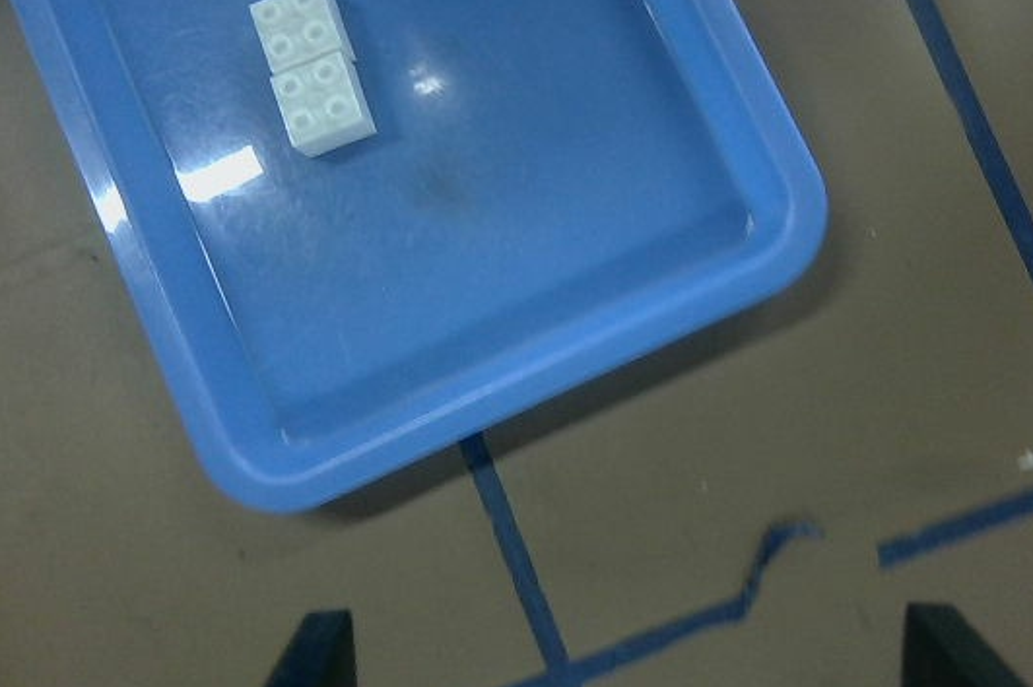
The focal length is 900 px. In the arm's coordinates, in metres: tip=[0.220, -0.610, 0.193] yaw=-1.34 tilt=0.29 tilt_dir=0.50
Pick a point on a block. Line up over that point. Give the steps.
Block: at (301, 26)
Spot straight below the gripper: (630, 529)
Error right in the image ≈ -0.130 m
Error up in the image ≈ 0.209 m
Image right, in the arm's axes = (cos(yaw), sin(yaw)) = (cos(-1.34), sin(-1.34)) = (0.229, -0.973)
Image up, in the arm's axes = (-sin(yaw), cos(yaw)) = (0.973, 0.229)
Move = error right × image right + error up × image up = -0.130 × (0.229, -0.973) + 0.209 × (0.973, 0.229) = (0.174, 0.174) m
Target = tip + move = (0.220, -0.610) + (0.174, 0.174) = (0.394, -0.436) m
Length of the move = √(0.174² + 0.174²) = 0.246 m
Lined up before moving (within 0.02 m)? 0.246 ≥ 0.02, so no
